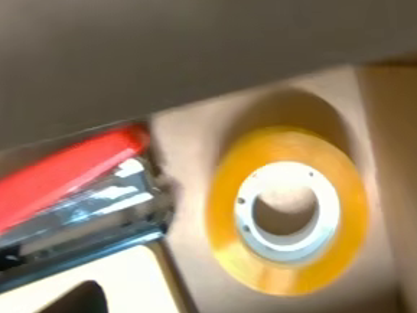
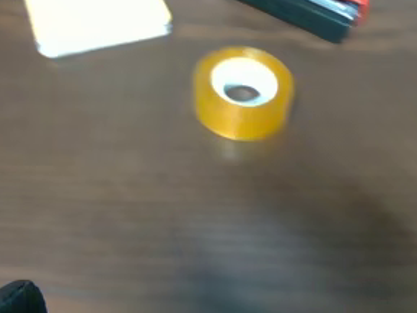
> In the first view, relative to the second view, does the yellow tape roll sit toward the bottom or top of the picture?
bottom
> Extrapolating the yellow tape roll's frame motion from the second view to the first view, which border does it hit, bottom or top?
bottom
